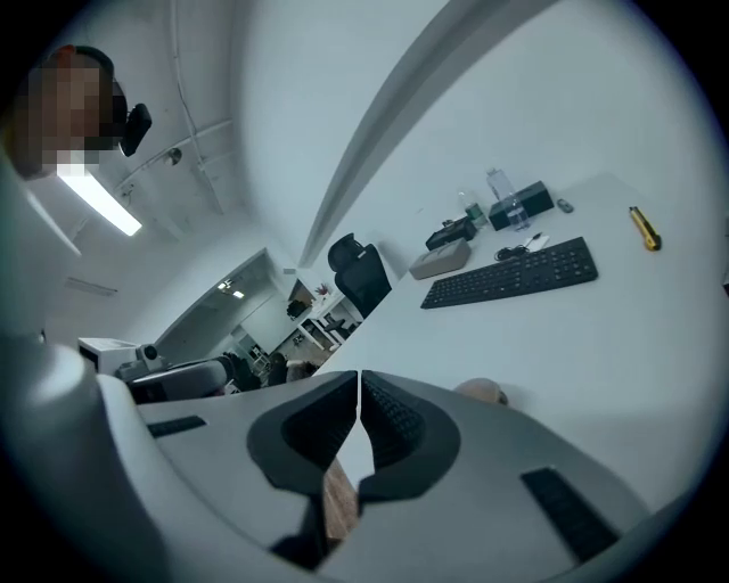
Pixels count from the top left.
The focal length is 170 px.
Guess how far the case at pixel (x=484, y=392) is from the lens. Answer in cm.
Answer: It's about 16.0 cm away.
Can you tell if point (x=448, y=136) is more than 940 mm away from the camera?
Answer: No.
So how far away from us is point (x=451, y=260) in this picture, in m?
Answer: Point (x=451, y=260) sits about 0.574 m away.
